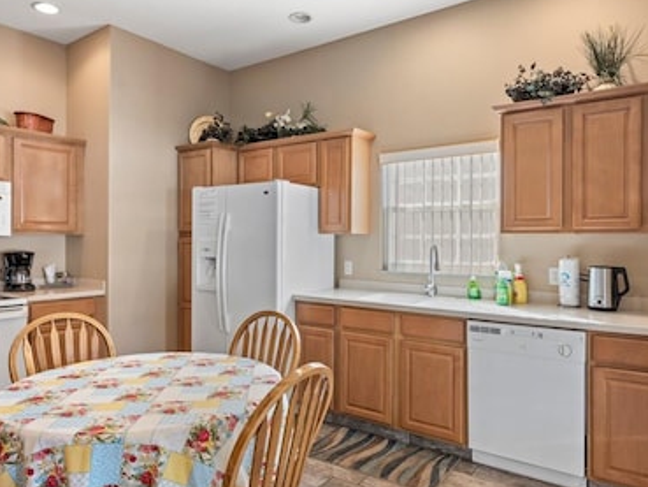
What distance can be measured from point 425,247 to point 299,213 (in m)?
1.02

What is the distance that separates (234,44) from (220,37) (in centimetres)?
18

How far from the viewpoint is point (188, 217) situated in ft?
14.5

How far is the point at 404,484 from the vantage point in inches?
109

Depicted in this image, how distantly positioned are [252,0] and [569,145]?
2403 mm

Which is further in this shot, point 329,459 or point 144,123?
point 144,123

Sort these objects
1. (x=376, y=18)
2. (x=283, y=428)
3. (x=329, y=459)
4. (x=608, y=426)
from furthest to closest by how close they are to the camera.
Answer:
(x=376, y=18) > (x=329, y=459) > (x=608, y=426) > (x=283, y=428)

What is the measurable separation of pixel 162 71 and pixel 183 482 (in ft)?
12.6

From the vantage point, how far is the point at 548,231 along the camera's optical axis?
300 cm

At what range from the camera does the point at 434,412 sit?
3118 millimetres

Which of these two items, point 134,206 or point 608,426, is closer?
point 608,426

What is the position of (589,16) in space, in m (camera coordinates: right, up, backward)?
(1.68, 1.44, -3.12)

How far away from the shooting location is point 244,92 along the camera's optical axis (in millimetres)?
4910

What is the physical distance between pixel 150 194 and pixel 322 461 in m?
2.65

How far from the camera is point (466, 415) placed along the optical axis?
118 inches

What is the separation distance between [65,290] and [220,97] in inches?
93.3

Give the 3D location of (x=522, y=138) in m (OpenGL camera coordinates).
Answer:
(1.24, 0.66, -3.08)

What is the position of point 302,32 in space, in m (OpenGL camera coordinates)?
(-0.18, 1.78, -4.11)

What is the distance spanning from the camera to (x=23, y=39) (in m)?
4.07

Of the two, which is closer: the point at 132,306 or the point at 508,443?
the point at 508,443

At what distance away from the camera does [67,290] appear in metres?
3.84

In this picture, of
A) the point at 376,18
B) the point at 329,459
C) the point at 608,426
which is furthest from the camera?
the point at 376,18

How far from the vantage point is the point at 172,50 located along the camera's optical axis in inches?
175
